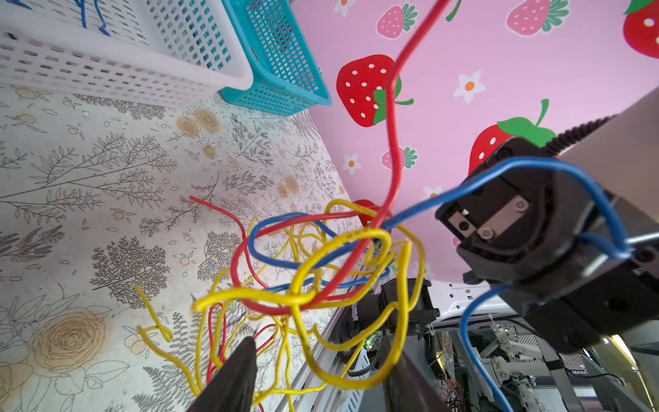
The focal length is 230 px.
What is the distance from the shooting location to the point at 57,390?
6.19 inches

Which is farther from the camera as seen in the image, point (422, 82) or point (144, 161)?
point (422, 82)

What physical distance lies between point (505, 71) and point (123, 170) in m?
0.719

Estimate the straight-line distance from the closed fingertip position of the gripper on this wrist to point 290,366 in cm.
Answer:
26.0

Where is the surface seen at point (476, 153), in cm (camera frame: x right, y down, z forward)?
(38.9, -14.6, 57.1)

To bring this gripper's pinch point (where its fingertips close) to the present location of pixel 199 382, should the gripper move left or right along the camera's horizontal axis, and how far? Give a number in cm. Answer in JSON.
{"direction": "left", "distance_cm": 11.6}

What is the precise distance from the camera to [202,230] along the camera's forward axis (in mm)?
283

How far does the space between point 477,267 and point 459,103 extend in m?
0.592

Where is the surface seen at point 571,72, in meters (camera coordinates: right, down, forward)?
(0.511, -0.272, 0.468)

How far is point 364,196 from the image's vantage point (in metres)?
0.728

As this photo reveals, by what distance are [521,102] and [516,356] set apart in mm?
1079

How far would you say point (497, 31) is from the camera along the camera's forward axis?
1.638 ft

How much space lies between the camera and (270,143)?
461 millimetres

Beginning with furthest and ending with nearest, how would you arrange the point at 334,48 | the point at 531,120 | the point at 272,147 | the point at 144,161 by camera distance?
the point at 334,48 > the point at 531,120 > the point at 272,147 > the point at 144,161

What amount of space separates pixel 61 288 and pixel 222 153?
0.230 meters

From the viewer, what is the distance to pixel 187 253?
0.849ft

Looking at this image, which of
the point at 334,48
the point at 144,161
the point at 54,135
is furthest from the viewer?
the point at 334,48

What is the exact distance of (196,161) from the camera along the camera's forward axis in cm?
31.0

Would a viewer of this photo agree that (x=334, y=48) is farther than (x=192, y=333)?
Yes

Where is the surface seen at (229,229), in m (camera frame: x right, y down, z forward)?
(-0.123, 0.017, 0.314)

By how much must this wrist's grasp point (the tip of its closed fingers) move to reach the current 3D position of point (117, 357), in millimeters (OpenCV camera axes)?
(-163, 56, 92)

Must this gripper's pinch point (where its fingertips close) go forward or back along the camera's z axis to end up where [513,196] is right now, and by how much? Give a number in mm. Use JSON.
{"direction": "forward", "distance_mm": 32}

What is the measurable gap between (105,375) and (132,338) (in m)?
0.027

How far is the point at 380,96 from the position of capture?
63.5 cm

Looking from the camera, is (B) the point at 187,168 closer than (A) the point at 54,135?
No

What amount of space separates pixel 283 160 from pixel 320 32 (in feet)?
1.438

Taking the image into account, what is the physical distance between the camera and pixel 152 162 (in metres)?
0.264
